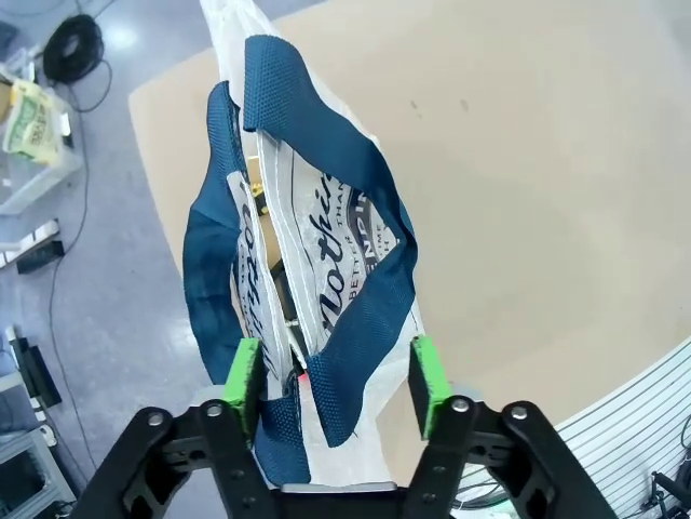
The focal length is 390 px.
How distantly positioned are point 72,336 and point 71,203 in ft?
1.708

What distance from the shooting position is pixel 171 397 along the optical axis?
1.265 m

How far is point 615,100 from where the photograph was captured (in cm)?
39.3

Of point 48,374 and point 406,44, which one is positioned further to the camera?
point 48,374

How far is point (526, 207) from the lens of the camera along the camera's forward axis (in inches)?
15.98

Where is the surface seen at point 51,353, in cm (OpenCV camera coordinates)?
(-122.8, 36.8, 127.8)

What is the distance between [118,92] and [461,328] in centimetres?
142.7

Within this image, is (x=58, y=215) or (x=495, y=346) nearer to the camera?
(x=495, y=346)

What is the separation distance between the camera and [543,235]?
407 millimetres

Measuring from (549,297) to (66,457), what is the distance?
193.1 centimetres

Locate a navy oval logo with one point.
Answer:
(325,248)

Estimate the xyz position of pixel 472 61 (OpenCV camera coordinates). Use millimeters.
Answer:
(149, -238, 399)

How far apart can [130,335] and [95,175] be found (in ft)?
1.986

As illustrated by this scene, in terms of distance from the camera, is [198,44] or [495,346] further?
[198,44]

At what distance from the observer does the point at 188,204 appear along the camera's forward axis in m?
0.413

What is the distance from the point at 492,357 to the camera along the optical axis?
0.416 m

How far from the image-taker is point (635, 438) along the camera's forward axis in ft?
1.865

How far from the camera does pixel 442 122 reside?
0.404 meters
